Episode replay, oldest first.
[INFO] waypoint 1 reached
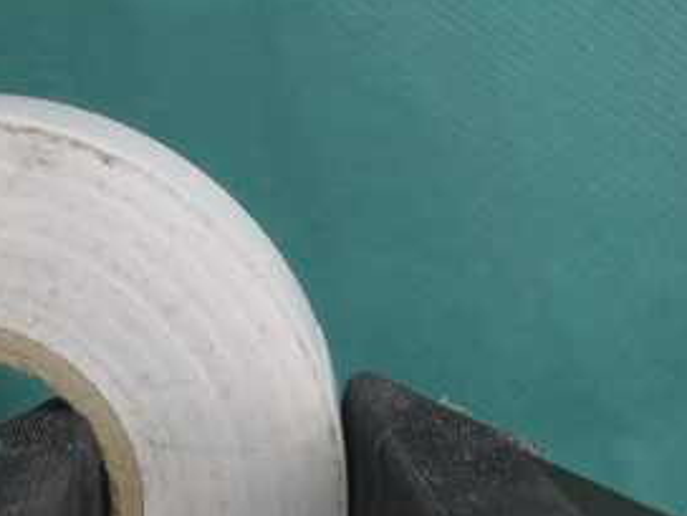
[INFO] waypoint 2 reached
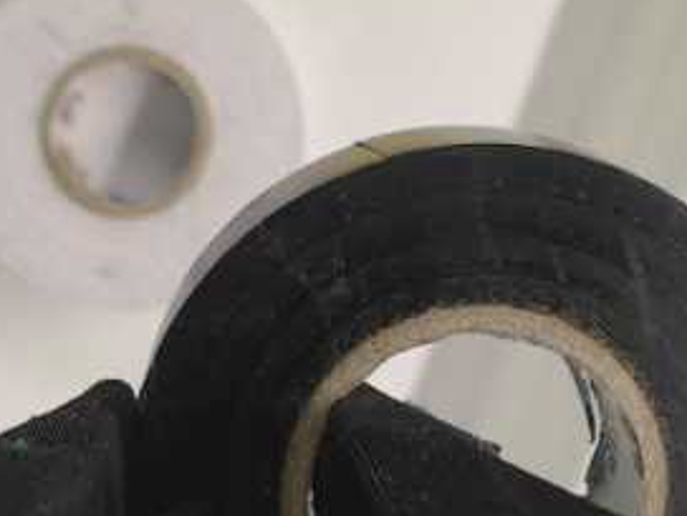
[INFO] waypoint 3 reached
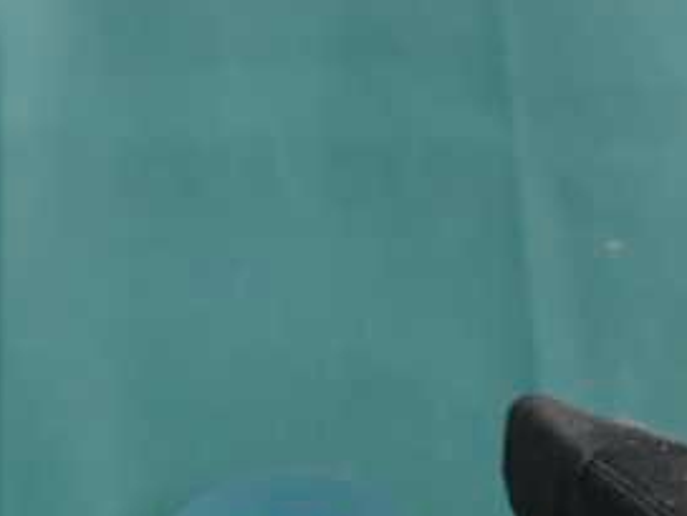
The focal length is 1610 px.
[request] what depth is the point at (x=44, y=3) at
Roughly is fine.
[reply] The camera is 18 inches from the point at (x=44, y=3).
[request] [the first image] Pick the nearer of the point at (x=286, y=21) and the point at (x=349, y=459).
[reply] That would be the point at (x=349, y=459).
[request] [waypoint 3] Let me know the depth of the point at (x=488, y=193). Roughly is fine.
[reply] I'd say 17 inches.
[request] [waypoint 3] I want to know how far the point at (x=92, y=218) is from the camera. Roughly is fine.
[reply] I'd say 17 inches.
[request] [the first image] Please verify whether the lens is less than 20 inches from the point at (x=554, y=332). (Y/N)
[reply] Y
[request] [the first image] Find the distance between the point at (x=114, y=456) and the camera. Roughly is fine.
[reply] 6 inches from the camera.
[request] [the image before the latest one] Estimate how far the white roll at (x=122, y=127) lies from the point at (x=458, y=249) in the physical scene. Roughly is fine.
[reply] That's roughly 8 inches.
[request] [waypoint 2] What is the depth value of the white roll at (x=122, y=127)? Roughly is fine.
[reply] It's 14 inches away.
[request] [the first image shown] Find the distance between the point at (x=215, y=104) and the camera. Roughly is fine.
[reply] 9 inches or so.
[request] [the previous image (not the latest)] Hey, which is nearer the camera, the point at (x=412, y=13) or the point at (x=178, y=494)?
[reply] Closer: the point at (x=178, y=494)
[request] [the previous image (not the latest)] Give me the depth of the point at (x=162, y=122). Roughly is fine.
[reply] I'd say 14 inches.
